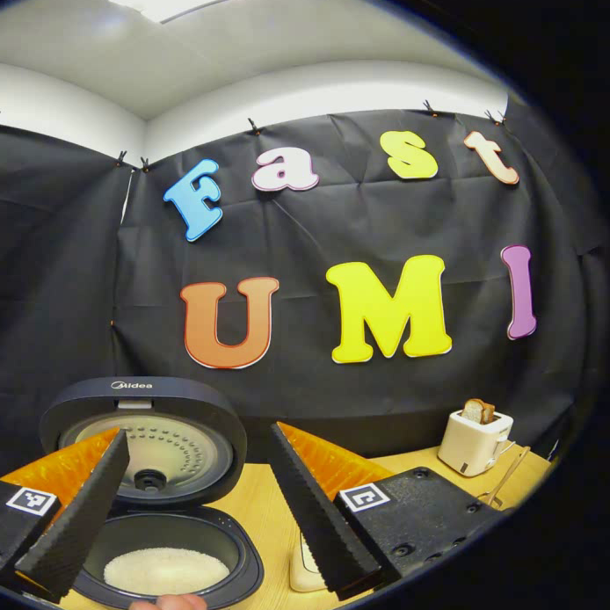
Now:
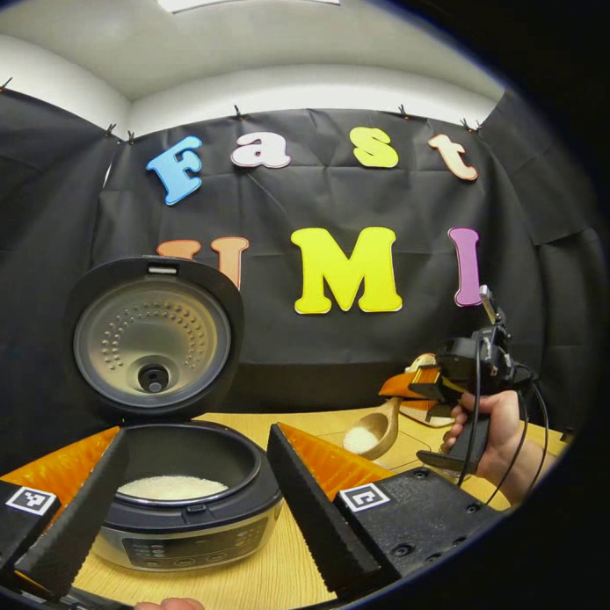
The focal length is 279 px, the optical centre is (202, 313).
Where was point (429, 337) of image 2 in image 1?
[479, 378]
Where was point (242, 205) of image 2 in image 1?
[269, 238]
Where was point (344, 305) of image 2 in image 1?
[388, 351]
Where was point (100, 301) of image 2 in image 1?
[74, 428]
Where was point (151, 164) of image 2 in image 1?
[168, 195]
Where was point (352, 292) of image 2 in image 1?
[397, 335]
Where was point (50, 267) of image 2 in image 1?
[72, 315]
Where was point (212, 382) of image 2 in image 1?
[214, 486]
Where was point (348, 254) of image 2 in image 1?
[392, 291]
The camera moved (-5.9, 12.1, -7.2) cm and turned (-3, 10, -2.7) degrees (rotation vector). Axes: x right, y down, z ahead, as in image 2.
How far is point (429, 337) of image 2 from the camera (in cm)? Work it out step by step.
In image 1: (479, 378)
Lens distortion: too large to triangulate
Depth ~ 62.9 cm
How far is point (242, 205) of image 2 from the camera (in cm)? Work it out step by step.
In image 1: (269, 238)
Lens distortion: too large to triangulate
Depth ~ 86.5 cm
